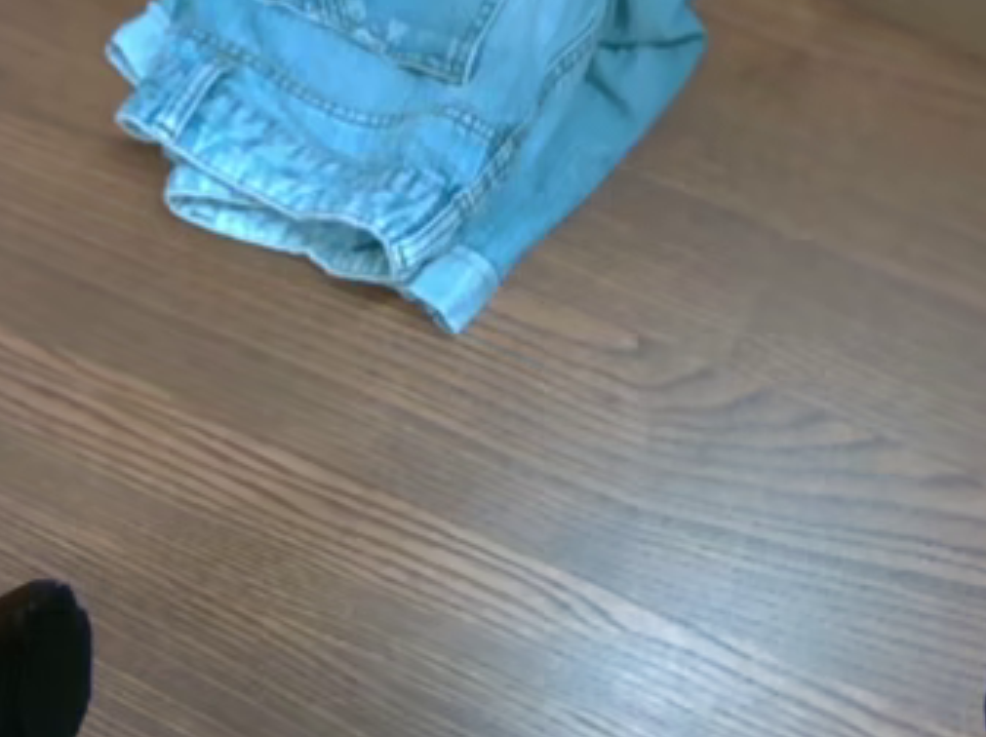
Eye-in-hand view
how far in front of the tool tip is the denim, along the approach
Answer in inches.
16.5 inches.
What side-to-side motion aligns the claw with the denim? Answer in inches.
2.7 inches left.
